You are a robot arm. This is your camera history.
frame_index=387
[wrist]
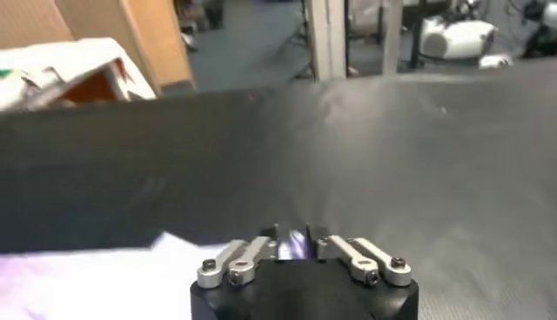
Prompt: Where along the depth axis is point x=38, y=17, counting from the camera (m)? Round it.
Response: Approximately 1.9 m.

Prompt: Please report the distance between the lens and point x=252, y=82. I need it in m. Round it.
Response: Approximately 2.6 m.

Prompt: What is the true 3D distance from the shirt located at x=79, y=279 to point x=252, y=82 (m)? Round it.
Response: Approximately 2.5 m.

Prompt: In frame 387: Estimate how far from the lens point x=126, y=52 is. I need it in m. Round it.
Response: Approximately 2.0 m.

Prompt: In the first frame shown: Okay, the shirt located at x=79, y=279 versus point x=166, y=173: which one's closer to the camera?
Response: The shirt located at x=79, y=279.

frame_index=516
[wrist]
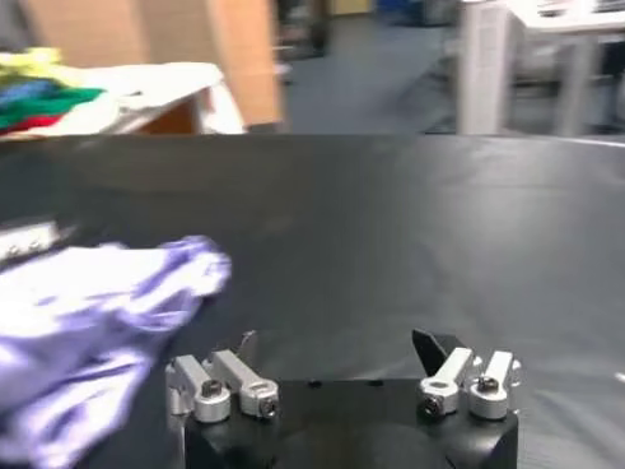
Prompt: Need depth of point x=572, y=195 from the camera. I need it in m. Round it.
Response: Approximately 0.4 m.

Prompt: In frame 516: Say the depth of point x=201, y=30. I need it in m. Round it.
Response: Approximately 2.3 m.

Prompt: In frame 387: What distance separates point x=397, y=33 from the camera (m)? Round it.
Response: Approximately 1.2 m.

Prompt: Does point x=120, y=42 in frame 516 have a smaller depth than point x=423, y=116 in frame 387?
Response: No.

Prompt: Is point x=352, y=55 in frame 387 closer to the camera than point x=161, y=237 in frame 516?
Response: No.

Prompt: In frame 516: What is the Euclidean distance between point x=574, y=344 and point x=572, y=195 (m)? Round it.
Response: Approximately 0.2 m.

